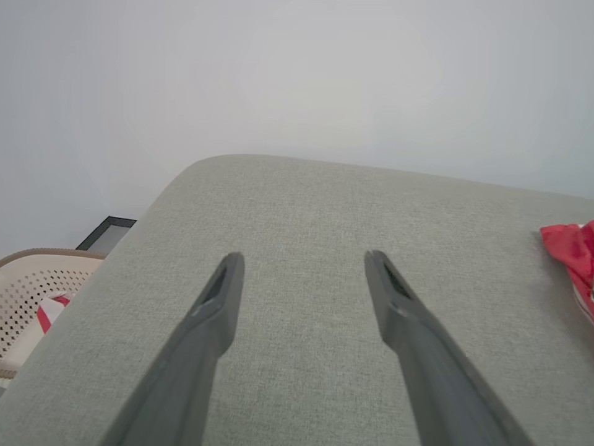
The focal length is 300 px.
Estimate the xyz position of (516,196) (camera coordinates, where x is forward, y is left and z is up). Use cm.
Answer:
(42.1, -31.4, 3.8)

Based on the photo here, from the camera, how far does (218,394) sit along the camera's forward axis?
21.6cm

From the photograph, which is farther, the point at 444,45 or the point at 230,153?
the point at 230,153

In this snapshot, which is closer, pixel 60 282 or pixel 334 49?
pixel 334 49

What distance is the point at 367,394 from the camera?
8.52 inches

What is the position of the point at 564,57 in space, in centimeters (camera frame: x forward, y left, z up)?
(47.0, -44.9, 27.7)

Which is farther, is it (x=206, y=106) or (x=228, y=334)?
(x=206, y=106)

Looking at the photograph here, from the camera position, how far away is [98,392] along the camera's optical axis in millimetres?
218

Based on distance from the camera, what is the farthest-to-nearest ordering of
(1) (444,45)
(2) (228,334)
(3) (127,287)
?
1. (1) (444,45)
2. (3) (127,287)
3. (2) (228,334)

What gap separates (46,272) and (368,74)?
0.756m

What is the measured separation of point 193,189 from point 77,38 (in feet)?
1.446

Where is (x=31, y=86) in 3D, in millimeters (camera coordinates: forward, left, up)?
(591, 529, 272)

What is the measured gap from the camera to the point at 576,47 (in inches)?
18.04

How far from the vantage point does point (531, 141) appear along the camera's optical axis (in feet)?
1.861

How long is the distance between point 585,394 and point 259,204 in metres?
0.353

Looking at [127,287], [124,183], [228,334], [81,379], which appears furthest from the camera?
[124,183]

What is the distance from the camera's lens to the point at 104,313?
0.884 ft

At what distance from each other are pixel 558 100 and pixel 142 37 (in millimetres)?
771

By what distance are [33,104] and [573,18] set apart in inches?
38.95

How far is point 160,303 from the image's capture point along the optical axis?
27.5cm

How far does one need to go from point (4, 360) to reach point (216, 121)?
0.610 m

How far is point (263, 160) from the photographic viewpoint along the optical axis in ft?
1.653

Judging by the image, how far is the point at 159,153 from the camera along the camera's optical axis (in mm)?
715
